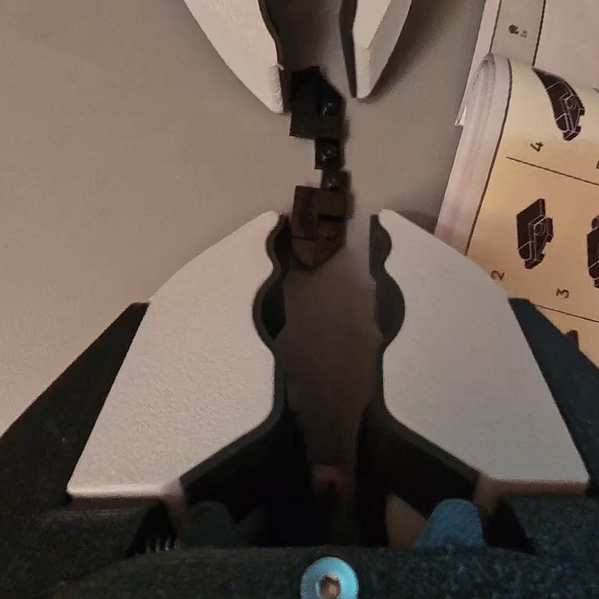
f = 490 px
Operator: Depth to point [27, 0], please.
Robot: 146mm
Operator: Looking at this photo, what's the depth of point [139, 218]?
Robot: 142mm
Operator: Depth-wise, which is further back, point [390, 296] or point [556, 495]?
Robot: Point [390, 296]
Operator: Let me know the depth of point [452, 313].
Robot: 90mm
